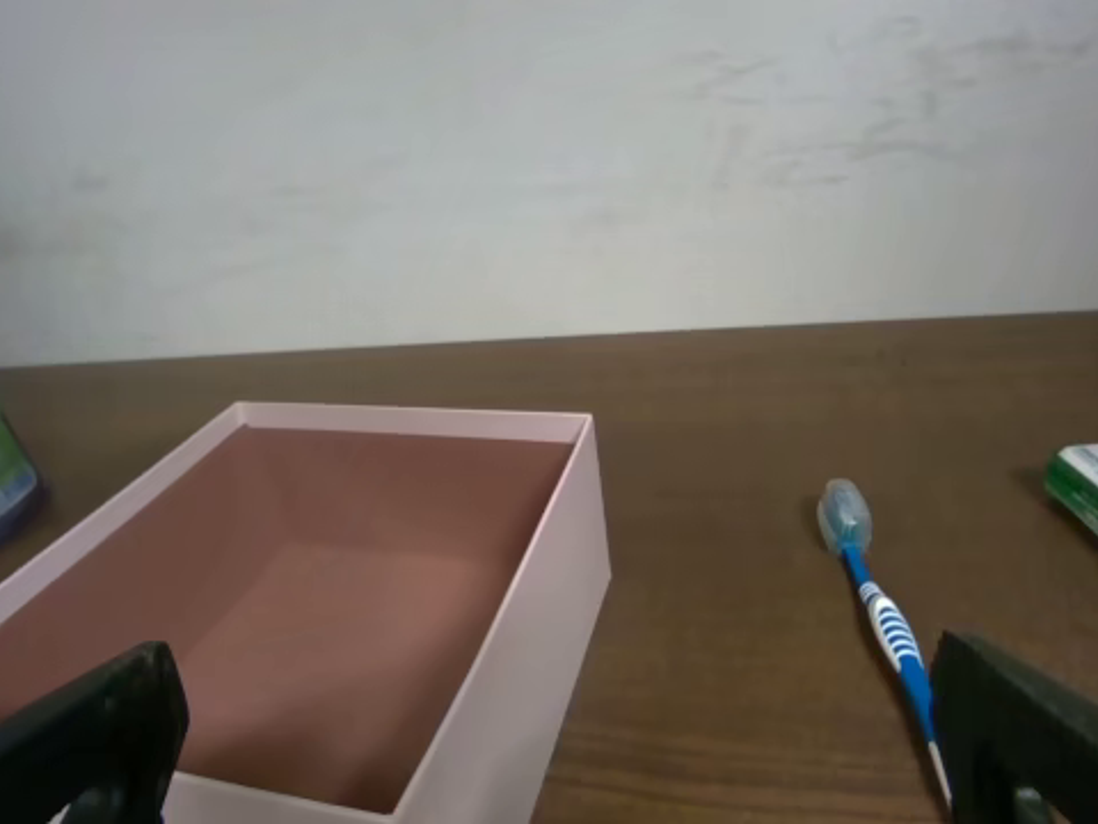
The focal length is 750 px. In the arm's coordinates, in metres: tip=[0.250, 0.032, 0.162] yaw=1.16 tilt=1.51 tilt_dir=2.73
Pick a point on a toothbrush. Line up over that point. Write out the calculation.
Toothbrush: pixel (842, 504)
Going straight down, the gripper lands: below the image
Gap right in the image: about 0.129 m
Gap up in the image: about 0.227 m
Image right, in the arm's axes = (cos(yaw), sin(yaw)) = (cos(1.16), sin(1.16)) = (0.399, 0.917)
Image up, in the arm's axes = (-sin(yaw), cos(yaw)) = (-0.917, 0.399)
Move = gap right * image right + gap up * image up = 0.129 * (0.399, 0.917) + 0.227 * (-0.917, 0.399) = (-0.157, 0.209) m
Target = tip + move = (0.250, 0.032) + (-0.157, 0.209) = (0.093, 0.241) m
Distance to move = sqrt((-0.157)^2 + 0.209^2) = 0.261 m
Lined up to begin with (within 0.02 m)? 0.261 >= 0.02, so no
